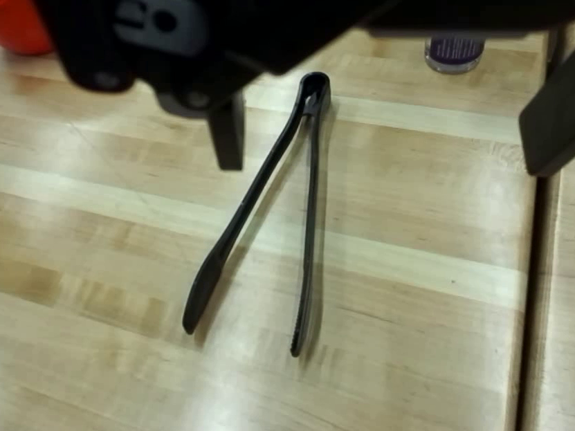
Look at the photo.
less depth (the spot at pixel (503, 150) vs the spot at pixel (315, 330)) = The spot at pixel (315, 330).
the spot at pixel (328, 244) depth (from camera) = 10.5 inches.
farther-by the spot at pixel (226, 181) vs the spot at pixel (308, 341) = 2.2 inches.
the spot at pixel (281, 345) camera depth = 9.6 inches.
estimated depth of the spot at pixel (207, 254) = 11.0 inches.
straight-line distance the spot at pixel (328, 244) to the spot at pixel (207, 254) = 2.6 inches.
